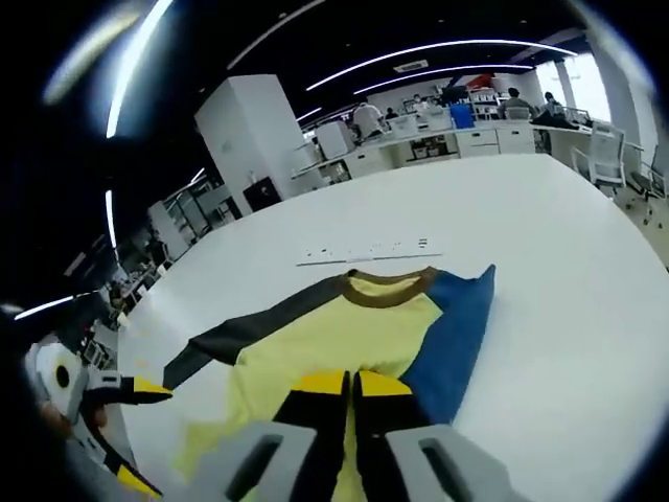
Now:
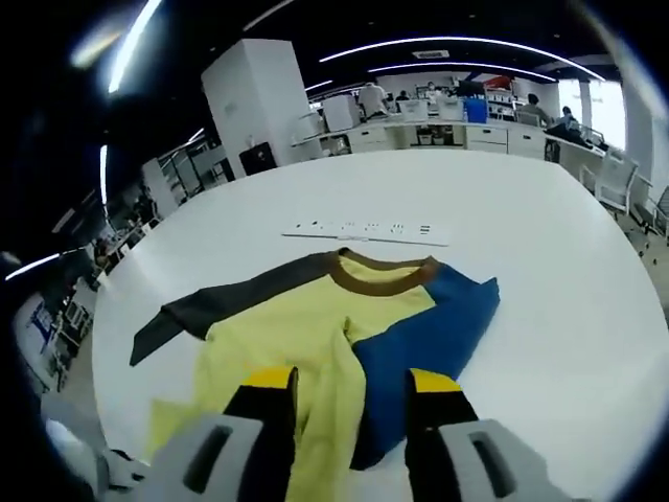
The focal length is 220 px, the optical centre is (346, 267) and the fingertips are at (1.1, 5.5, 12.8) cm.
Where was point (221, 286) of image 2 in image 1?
[245, 315]
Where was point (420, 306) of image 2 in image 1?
[426, 312]
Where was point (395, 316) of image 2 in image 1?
[405, 324]
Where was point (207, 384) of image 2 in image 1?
[242, 403]
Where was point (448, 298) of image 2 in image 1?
[448, 300]
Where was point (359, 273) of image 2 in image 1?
[367, 289]
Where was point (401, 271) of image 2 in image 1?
[405, 282]
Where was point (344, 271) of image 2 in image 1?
[354, 289]
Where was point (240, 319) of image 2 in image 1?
[268, 342]
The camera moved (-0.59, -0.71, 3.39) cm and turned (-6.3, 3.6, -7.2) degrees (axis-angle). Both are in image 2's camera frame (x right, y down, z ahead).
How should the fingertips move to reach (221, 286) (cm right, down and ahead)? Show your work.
Same point in image 1: (245, 315)
Lens distortion: too large to triangulate
Depth ~ 29.8 cm
Right of the camera ~ -19.3 cm
Down from the camera ~ 2.8 cm
Offset = (right, down, depth) - fingertips = (-19.3, 2.8, 29.8) - (1.1, 5.5, 12.8) = (-20.4, -2.7, 17.0) cm
Would the fingertips close on that exact spot? no
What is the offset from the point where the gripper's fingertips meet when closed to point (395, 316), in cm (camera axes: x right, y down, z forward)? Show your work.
Same point in image 1: (405, 324)
Lens distortion: too large to triangulate
Depth ~ 20.5 cm
Right of the camera ~ 4.7 cm
Down from the camera ~ 4.7 cm
Offset = (right, down, depth) - fingertips = (4.7, 4.7, 20.5) - (1.1, 5.5, 12.8) = (3.6, -0.8, 7.7) cm
Would the fingertips close on that exact spot? no
